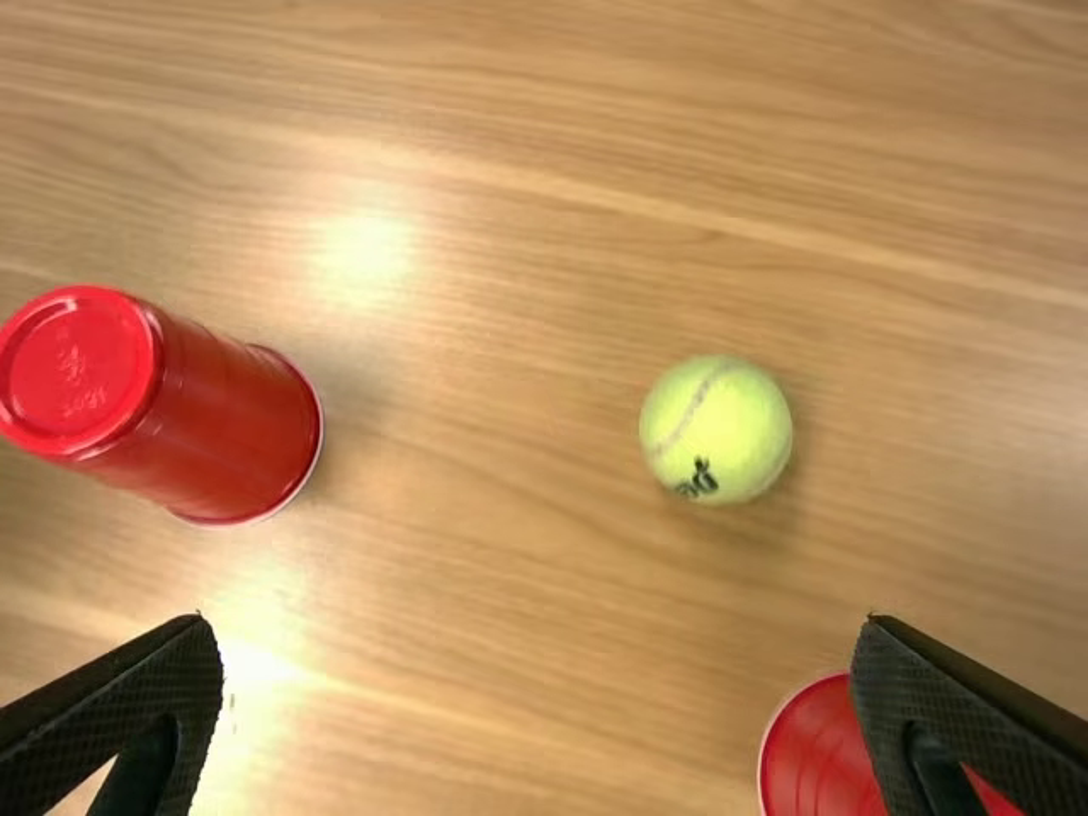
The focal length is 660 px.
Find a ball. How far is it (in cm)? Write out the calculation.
Pixel: (716, 425)
Opposite edges: (640, 430), (791, 430)
Apparent size = 791 - 640 = 151 px
True size: about 6.1 cm
Depth = focal length * true size / apparent size = 660 * 6.1 / 151 = 26.7 cm
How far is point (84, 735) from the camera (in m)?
0.07
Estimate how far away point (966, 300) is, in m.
0.33
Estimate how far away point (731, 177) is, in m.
0.35
